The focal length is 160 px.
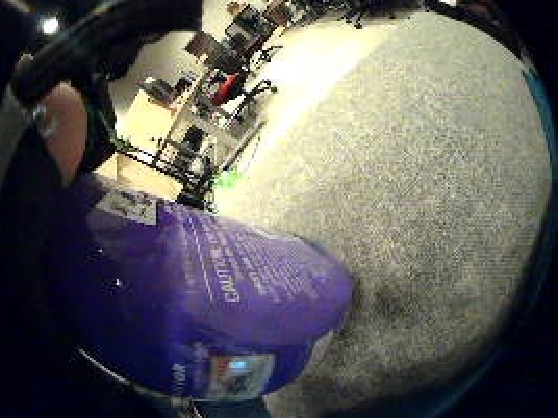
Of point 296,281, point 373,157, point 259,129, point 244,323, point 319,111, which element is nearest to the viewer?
point 244,323

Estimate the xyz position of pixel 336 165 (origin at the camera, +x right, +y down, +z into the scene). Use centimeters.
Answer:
(4.5, -3.3, 11.5)

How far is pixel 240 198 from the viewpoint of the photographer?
19.1cm

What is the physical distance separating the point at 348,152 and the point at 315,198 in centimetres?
4.4

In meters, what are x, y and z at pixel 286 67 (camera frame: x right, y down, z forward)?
(0.133, -2.165, 1.819)

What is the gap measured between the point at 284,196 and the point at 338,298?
94 millimetres

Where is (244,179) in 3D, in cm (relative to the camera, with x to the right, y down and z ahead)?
(-4.4, -3.7, 19.8)

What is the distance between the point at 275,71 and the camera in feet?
6.66

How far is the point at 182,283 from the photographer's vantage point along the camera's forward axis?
0.133 ft

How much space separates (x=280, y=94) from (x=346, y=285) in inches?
88.44

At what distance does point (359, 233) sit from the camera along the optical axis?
9.1 cm

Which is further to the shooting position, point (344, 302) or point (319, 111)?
point (319, 111)

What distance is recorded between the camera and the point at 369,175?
0.313 ft

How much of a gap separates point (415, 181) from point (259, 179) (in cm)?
14.7

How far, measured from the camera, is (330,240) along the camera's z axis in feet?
0.34

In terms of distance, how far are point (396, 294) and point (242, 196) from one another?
6.88 inches

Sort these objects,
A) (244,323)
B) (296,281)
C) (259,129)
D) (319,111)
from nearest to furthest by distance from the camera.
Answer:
1. (244,323)
2. (296,281)
3. (319,111)
4. (259,129)

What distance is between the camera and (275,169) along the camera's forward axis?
0.16m

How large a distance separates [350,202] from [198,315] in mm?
101

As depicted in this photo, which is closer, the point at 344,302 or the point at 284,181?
the point at 344,302

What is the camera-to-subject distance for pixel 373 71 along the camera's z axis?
105mm

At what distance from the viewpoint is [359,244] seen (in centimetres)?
9.0

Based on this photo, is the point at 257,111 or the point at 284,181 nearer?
the point at 284,181
